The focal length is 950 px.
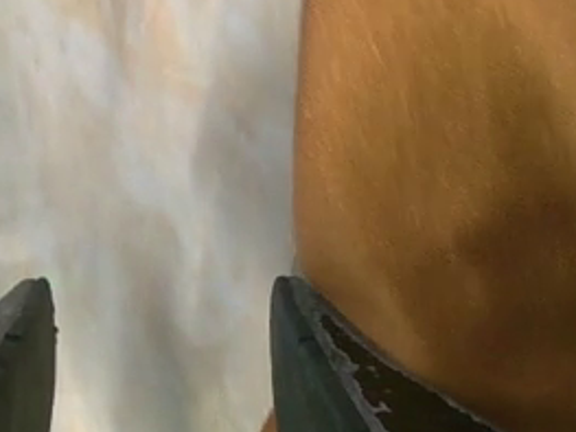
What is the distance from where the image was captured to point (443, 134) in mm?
107

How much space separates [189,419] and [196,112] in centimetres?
7.6

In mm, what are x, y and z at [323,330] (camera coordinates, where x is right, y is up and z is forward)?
(4, -14, 120)

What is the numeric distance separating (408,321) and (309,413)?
0.019 m

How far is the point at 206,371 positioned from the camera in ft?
0.628

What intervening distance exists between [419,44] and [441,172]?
0.57 inches

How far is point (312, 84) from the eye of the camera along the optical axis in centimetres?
12.7

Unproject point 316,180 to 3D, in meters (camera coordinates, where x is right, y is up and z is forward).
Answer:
(0.004, 0.005, 0.132)

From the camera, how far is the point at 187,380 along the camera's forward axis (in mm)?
203

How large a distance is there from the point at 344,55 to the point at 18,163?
0.178 metres

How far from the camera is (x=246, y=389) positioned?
0.585 feet

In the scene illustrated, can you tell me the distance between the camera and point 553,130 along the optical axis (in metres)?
0.094

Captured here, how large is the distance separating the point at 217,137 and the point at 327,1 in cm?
4.6

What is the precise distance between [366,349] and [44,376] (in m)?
0.044

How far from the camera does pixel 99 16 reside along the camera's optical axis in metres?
0.189

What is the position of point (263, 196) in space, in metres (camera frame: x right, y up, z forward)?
(-0.004, 0.003, 0.151)

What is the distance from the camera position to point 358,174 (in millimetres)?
123

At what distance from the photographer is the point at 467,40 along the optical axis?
0.328 ft
